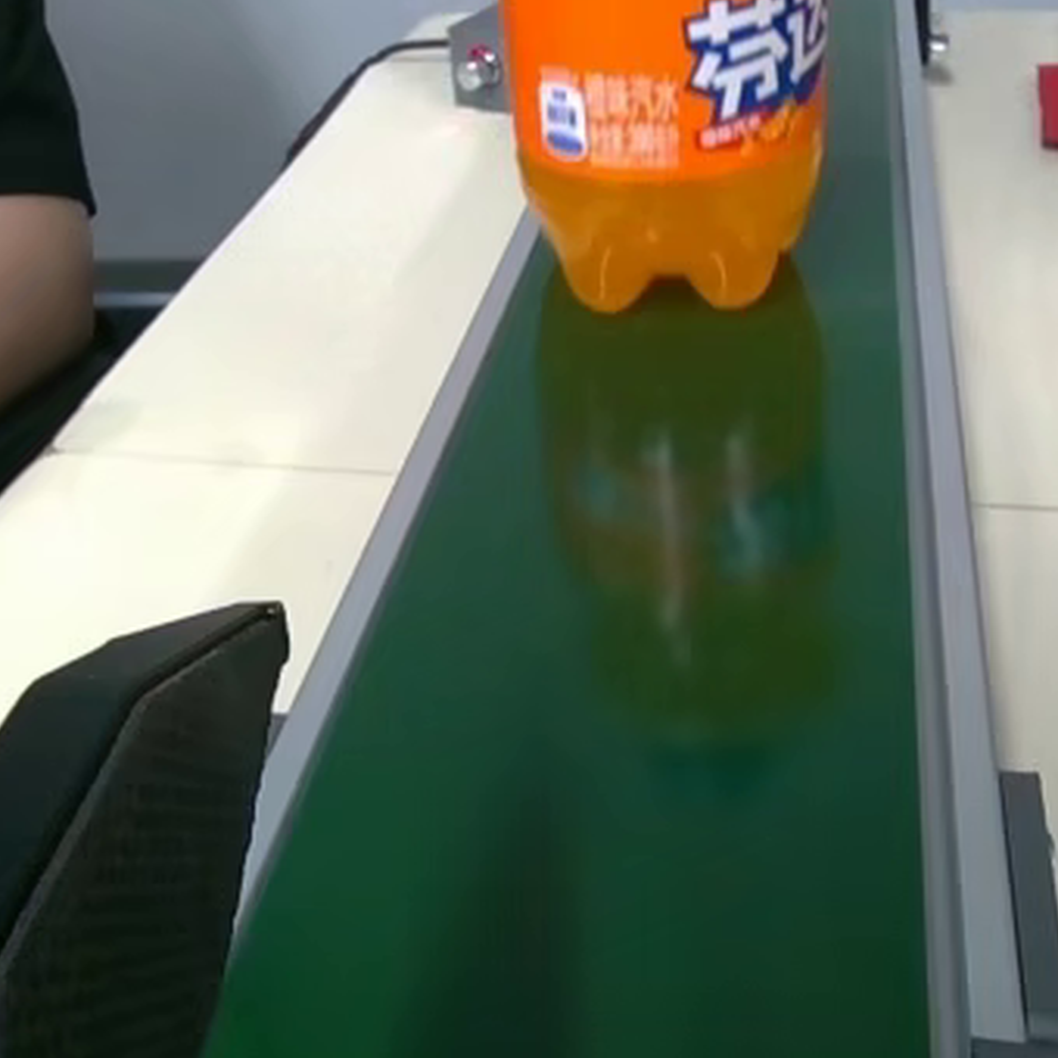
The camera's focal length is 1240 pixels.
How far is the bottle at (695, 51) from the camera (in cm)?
23.2
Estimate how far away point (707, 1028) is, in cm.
13.3
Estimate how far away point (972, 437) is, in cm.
33.4
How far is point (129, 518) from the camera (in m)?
0.345
